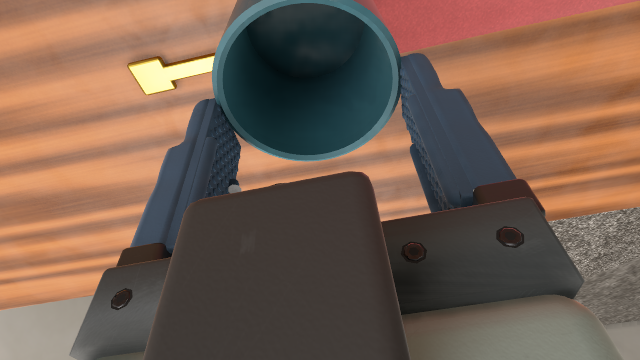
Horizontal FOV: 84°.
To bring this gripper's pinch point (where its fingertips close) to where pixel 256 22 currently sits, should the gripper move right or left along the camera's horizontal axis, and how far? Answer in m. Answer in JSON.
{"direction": "left", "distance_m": 0.031}

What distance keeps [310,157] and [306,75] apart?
0.070 m

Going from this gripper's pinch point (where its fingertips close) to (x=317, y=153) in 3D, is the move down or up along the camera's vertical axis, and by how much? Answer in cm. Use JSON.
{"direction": "down", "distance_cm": 2.0}

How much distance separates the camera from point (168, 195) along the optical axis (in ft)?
0.361

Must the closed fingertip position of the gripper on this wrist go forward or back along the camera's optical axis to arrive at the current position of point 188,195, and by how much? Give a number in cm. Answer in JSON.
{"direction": "back", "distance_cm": 4.5}

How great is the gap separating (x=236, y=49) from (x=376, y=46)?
0.216ft

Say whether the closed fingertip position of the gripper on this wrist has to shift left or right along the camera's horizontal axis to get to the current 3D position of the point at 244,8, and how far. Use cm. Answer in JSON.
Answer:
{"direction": "left", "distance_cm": 2.3}

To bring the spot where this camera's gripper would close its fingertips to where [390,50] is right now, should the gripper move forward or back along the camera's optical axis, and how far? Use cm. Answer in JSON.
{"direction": "back", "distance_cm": 2.1}

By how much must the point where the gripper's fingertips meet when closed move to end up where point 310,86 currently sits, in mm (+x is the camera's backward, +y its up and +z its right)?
(-55, 23, -3)

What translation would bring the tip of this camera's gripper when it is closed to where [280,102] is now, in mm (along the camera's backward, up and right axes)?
(-38, 10, -18)

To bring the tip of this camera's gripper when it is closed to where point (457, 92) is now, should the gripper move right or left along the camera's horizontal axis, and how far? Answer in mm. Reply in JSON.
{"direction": "right", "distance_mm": 47}

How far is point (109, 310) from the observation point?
0.243 feet

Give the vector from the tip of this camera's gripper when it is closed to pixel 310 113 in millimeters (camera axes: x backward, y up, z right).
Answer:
(-37, 3, -2)

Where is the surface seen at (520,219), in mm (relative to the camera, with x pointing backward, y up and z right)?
(-69, -8, 38)

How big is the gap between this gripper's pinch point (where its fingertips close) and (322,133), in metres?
0.026

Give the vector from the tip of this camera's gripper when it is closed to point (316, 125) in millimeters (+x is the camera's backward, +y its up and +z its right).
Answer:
(-30, -4, 1)

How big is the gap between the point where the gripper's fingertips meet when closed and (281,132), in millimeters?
28

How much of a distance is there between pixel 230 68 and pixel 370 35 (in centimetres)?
7.3

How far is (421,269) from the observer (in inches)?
2.60

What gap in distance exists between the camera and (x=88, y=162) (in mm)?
365
